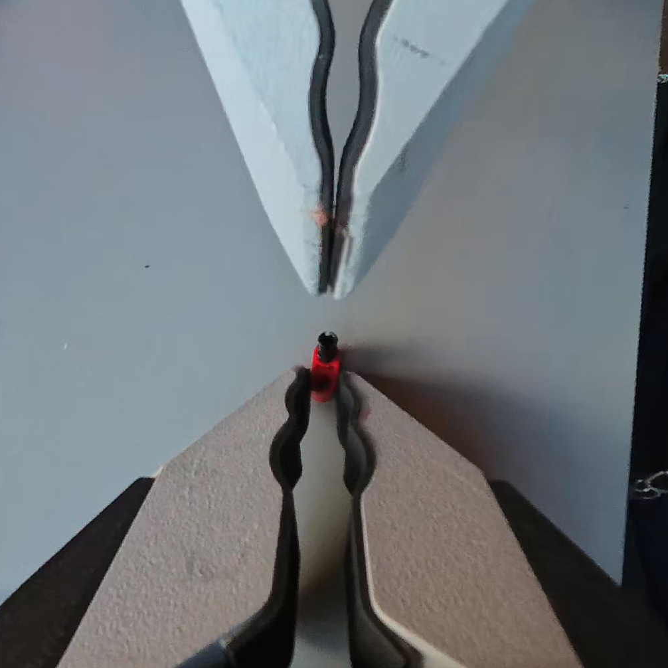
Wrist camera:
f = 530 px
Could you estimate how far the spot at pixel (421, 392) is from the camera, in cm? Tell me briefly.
From where the picture was taken, the spot at pixel (421, 392) is about 15.5 cm away.
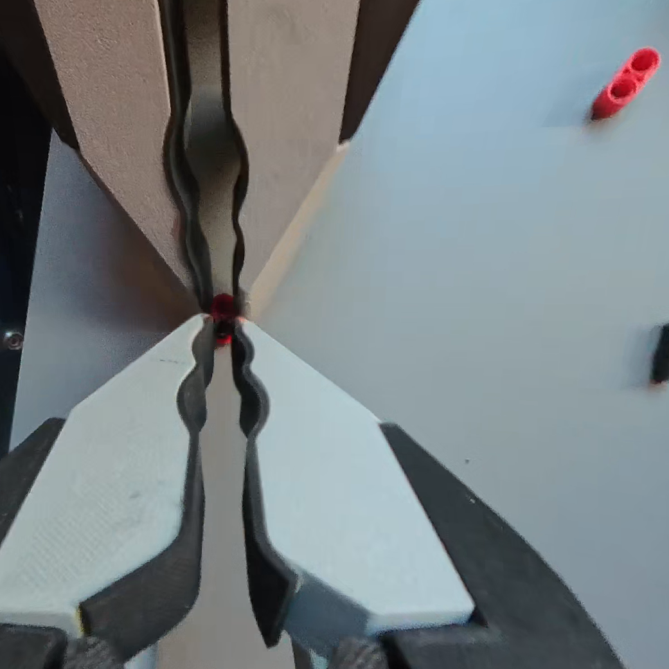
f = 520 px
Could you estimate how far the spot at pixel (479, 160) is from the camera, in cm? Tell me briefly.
From where the picture was taken, the spot at pixel (479, 160) is about 16.8 cm away.
